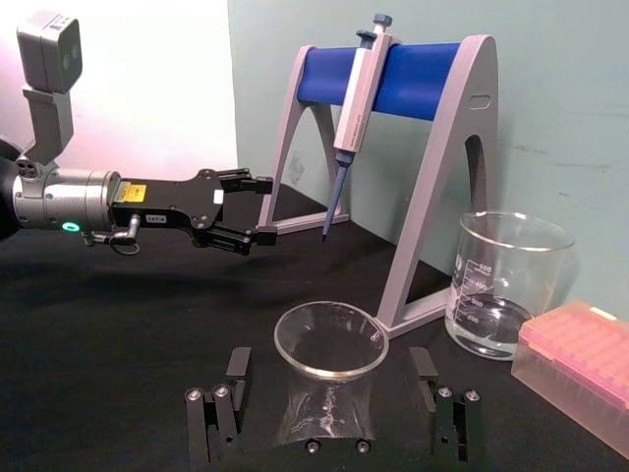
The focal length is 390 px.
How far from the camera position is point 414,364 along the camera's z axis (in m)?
0.153

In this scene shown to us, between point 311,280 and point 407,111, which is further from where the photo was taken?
point 311,280

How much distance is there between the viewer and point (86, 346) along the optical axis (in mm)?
358

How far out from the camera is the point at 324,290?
46.0 centimetres

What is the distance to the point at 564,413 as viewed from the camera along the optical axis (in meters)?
0.301

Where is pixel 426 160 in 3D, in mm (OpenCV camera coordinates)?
(101, -67, 343)

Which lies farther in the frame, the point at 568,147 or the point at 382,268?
the point at 382,268

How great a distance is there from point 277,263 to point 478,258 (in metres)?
0.268

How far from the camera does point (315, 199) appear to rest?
30.38 inches

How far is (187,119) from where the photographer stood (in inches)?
40.16

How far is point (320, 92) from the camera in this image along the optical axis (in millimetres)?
494

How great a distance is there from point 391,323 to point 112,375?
254 mm

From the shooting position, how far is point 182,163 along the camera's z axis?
1060 mm

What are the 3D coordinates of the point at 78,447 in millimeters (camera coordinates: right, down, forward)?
(-161, 145, 263)

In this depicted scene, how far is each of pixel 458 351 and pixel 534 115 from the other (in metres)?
0.240

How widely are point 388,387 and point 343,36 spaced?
521mm

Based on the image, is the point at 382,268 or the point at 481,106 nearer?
the point at 481,106

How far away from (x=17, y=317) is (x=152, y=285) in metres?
0.134

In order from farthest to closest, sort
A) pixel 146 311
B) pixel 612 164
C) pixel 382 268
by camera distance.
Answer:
pixel 382 268
pixel 146 311
pixel 612 164

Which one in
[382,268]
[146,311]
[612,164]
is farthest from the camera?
[382,268]

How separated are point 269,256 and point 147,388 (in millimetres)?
257

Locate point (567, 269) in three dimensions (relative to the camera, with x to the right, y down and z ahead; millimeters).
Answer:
(247, 33, 372)

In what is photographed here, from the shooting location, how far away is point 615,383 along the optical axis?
26.8cm
